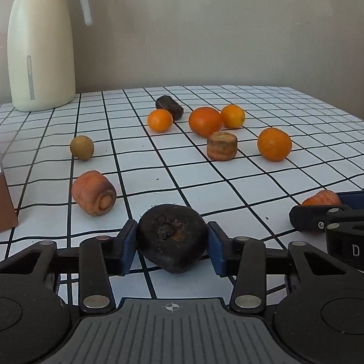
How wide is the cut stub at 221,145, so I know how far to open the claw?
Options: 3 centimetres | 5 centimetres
3 centimetres
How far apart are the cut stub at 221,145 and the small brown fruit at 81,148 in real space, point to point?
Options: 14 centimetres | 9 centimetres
14 centimetres
